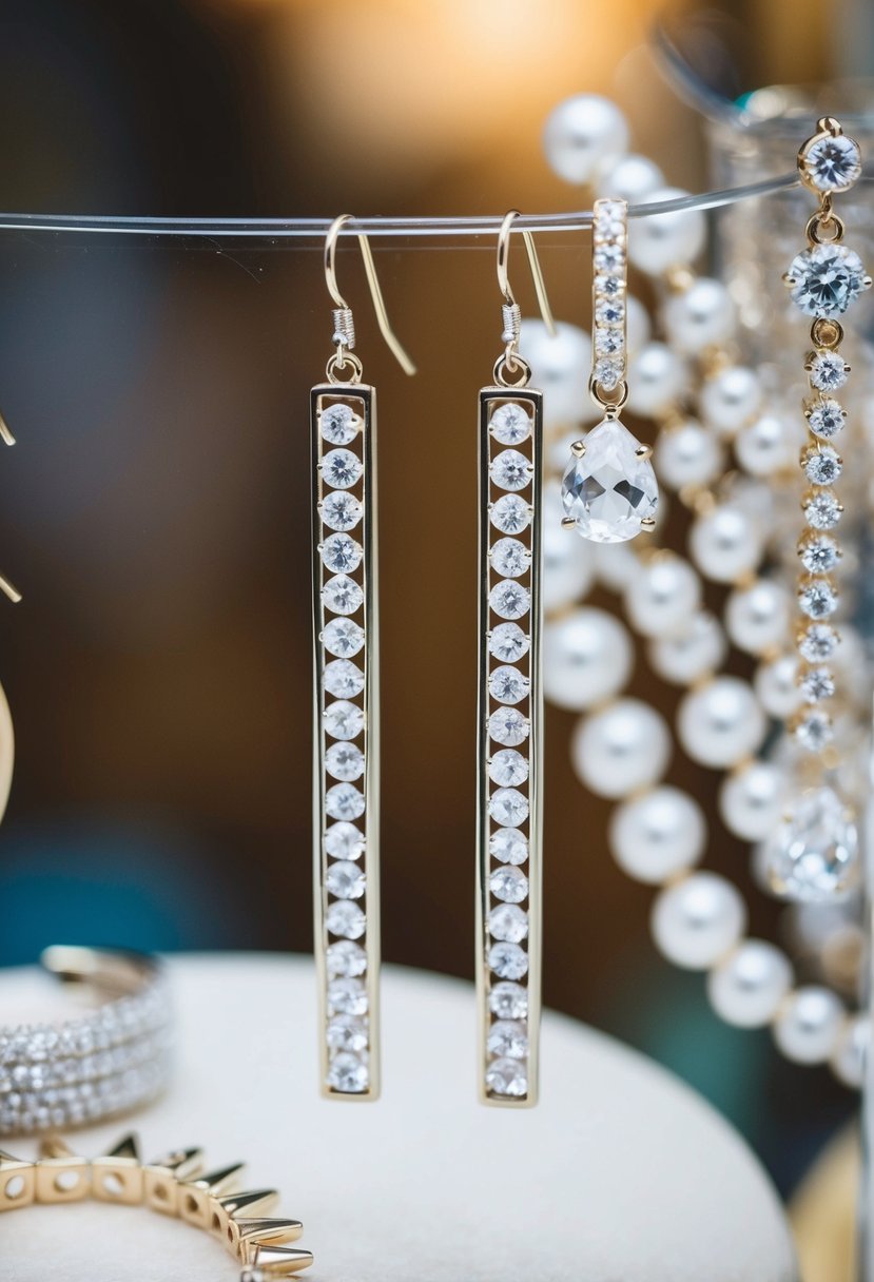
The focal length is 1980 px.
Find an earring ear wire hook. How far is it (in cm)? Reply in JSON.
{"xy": [372, 287], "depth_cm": 14.3}
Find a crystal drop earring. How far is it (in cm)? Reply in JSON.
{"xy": [507, 711], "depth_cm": 14.4}
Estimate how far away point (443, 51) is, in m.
0.216
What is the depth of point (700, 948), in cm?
18.4
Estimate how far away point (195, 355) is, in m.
0.152
